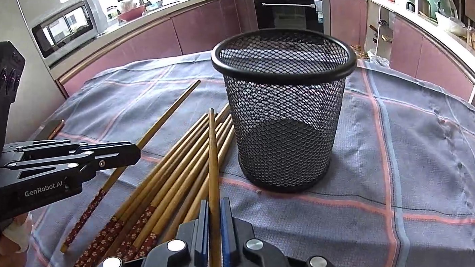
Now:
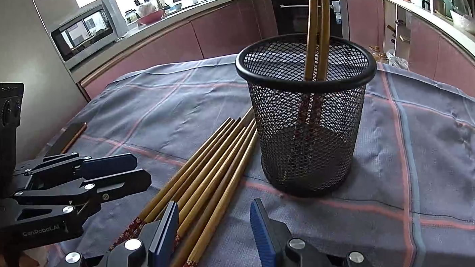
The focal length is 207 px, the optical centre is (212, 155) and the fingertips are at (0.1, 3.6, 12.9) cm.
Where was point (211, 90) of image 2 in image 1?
[189, 86]
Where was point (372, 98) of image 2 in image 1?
[352, 94]
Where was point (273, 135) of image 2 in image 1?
[249, 130]
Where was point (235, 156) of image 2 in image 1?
[211, 151]
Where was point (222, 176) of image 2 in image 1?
[198, 172]
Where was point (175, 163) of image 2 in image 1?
[151, 160]
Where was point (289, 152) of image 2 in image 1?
[265, 147]
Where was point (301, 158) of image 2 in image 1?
[279, 152]
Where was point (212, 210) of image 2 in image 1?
[189, 205]
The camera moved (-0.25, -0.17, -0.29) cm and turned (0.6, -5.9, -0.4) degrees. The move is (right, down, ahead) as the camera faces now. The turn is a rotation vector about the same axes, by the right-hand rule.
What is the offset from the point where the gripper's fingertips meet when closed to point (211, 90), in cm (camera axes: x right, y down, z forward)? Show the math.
Same point in image 1: (189, 86)
Lens distortion: small
Without the rotation = (189, 86) rotated by (-0.6, 5.9, 0.4) degrees = (211, 89)
Shift in y = 89 − 90 = -1 px, too small to triangulate
Depth by eye ≈ 30.0 cm
Right of the camera ≈ -0.1 cm
Down from the camera ≈ -9.8 cm
Offset = (right, down, depth) − fingertips = (-0.1, -9.8, 30.0) − (0.1, 3.6, 12.9) = (-0.2, -13.4, 17.1) cm
Between the fingers? no
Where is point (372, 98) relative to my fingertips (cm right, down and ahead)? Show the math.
Same point in image 1: (352, 94)
Lens distortion: too large to triangulate
Depth by eye ≈ 18.4 cm
Right of the camera ≈ 19.0 cm
Down from the camera ≈ -6.7 cm
Offset = (right, down, depth) − fingertips = (19.0, -6.7, 18.4) − (0.1, 3.6, 12.9) = (18.9, -10.3, 5.5) cm
Between the fingers? no
